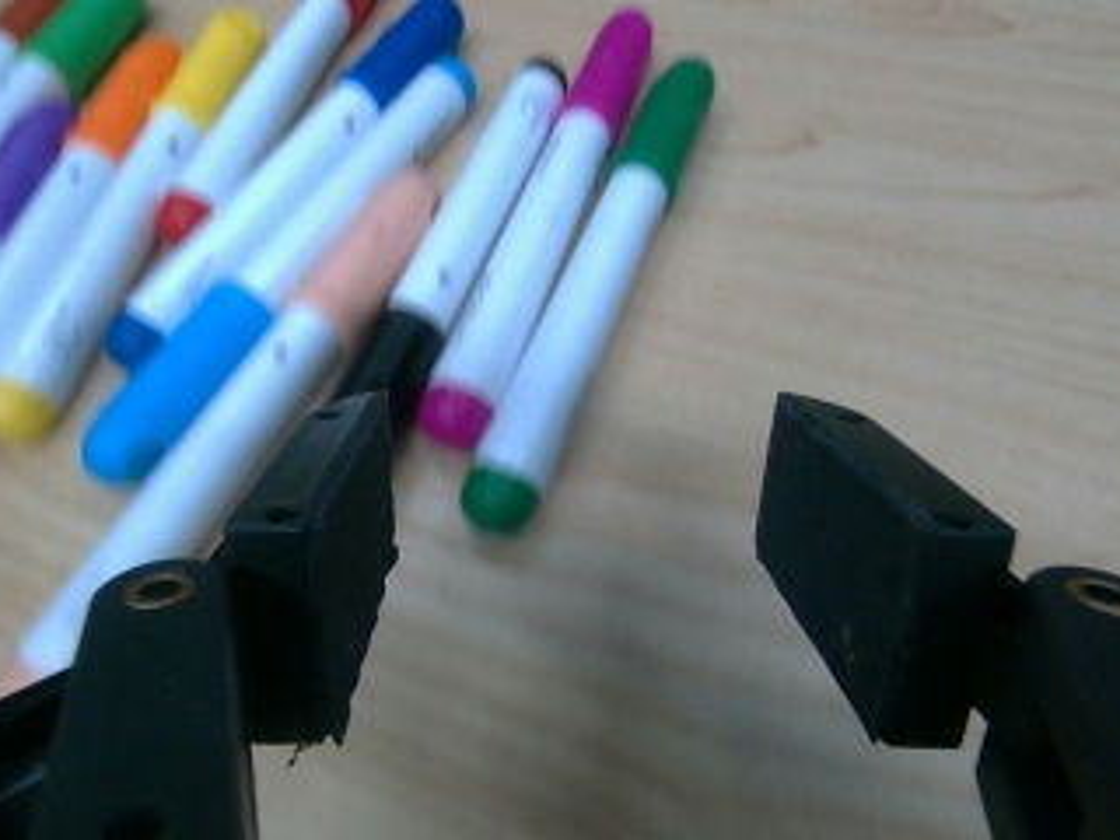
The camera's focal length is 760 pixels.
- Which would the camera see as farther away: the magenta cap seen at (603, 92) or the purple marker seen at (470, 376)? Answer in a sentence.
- Between the magenta cap seen at (603, 92) and the purple marker seen at (470, 376), the object deeper in the scene is the magenta cap.
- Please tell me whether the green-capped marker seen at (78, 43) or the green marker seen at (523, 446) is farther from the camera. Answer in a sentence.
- Measured from the camera, the farther of the green-capped marker seen at (78, 43) and the green marker seen at (523, 446) is the green-capped marker.
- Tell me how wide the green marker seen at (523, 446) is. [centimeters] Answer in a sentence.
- The width of the green marker seen at (523, 446) is 1.4 cm.
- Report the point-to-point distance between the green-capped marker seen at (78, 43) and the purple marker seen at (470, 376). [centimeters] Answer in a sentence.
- distance from the green-capped marker seen at (78, 43) to the purple marker seen at (470, 376) is roughly 16.2 cm
